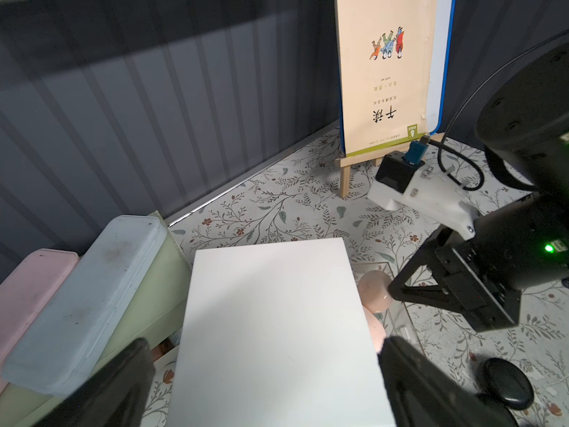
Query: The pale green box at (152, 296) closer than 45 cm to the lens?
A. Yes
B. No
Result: A
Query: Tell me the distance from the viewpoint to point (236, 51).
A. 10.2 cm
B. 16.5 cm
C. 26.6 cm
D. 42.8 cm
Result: D
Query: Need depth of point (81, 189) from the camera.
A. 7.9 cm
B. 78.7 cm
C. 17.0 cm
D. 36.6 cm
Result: D
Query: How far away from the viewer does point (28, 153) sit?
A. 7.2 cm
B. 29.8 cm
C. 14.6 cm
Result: B
